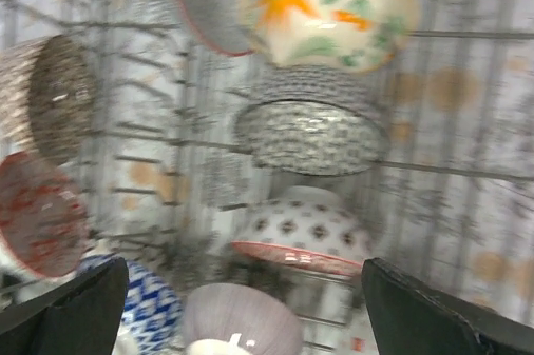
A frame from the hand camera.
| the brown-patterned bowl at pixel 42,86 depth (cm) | 38 |
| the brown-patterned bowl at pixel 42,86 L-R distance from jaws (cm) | left: 18 |
